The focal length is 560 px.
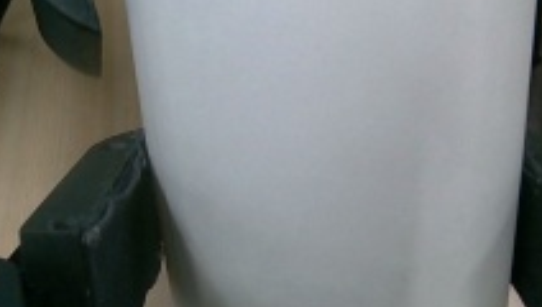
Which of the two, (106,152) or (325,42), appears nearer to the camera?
(325,42)

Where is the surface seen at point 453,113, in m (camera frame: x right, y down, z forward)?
(0.022, -0.005, 0.066)

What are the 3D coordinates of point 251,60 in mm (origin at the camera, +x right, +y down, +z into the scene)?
(-2, -11, 64)

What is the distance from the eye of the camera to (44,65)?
325mm

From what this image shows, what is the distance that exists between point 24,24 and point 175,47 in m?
0.33

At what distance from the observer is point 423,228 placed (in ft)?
0.23

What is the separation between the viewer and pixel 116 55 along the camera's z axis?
0.32 m

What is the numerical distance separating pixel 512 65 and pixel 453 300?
0.03 metres

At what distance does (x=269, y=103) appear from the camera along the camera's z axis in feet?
0.21

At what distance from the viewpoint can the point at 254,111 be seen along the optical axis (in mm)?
67

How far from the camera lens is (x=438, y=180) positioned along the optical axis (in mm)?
69

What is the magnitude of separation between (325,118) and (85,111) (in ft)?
0.84

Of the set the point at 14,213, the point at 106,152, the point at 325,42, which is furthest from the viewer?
the point at 14,213

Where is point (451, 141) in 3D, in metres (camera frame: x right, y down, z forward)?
(0.022, -0.001, 0.068)

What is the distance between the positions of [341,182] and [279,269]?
1.5 centimetres

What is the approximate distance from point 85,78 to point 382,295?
0.27 m

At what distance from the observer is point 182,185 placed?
7.7 centimetres

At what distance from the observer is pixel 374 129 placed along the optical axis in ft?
0.21

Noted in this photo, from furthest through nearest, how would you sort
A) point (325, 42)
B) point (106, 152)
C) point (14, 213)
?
1. point (14, 213)
2. point (106, 152)
3. point (325, 42)

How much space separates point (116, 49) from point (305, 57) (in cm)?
28.0

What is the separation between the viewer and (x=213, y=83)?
0.07 m

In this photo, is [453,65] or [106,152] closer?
[453,65]

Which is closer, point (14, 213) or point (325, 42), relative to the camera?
point (325, 42)
